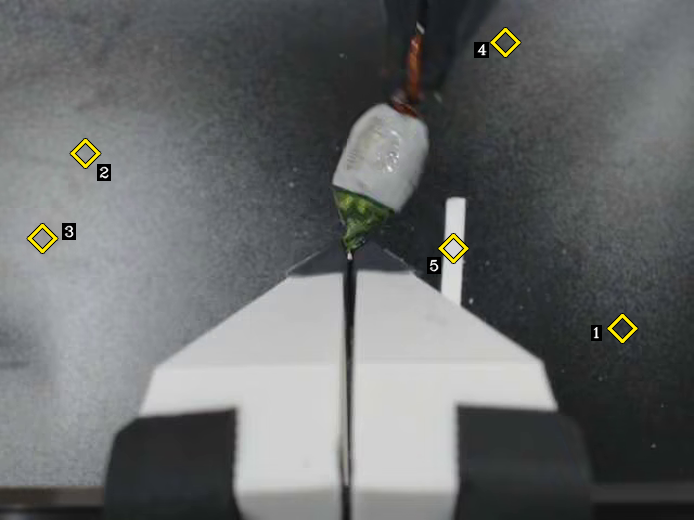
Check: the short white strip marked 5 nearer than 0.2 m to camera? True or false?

false

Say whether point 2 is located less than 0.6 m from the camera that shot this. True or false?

true

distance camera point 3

0.357 m

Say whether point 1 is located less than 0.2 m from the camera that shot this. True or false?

false

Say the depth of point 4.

0.384 m

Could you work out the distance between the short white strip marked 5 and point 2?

0.202 m

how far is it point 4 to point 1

0.169 m

